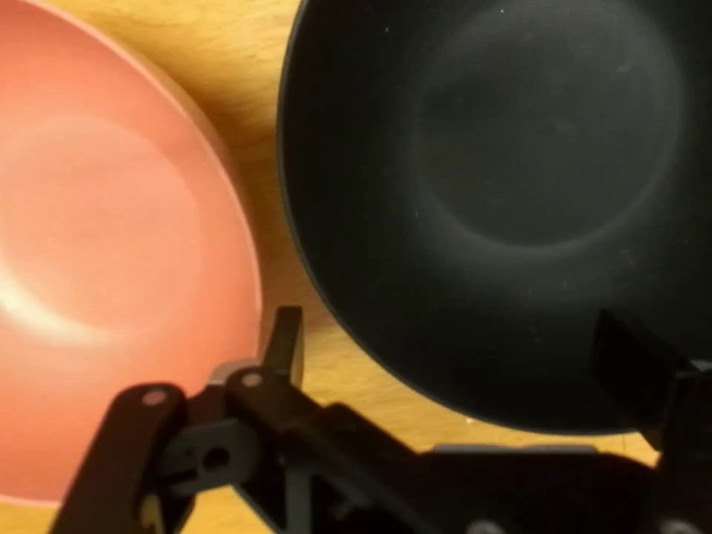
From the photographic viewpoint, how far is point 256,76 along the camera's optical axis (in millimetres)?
204

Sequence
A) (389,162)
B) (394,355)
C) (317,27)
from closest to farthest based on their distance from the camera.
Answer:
1. (317,27)
2. (394,355)
3. (389,162)

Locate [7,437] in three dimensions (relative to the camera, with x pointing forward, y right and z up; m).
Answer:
(0.220, -0.143, -0.070)

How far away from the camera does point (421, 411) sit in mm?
254

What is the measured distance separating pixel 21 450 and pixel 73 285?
0.227ft

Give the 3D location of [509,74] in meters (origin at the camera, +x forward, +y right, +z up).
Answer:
(0.193, 0.054, 0.068)

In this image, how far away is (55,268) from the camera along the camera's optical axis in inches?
9.13

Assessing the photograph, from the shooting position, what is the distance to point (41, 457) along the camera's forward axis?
0.711ft

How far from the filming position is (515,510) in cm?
8.2

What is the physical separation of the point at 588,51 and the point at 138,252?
189 millimetres

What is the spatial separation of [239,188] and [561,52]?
12.1 cm

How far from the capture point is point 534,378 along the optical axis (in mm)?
187

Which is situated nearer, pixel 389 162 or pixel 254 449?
pixel 254 449

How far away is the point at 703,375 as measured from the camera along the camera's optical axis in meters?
0.120

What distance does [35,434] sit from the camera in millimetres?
223

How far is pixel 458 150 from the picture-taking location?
0.202 m

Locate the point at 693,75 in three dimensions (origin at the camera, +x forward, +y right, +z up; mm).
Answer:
(188, 115, 65)

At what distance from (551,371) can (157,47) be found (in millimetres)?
185

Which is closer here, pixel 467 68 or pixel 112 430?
pixel 112 430

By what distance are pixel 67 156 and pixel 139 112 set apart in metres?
0.039

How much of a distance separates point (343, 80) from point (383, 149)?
0.109 feet

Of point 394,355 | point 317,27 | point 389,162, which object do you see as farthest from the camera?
point 389,162
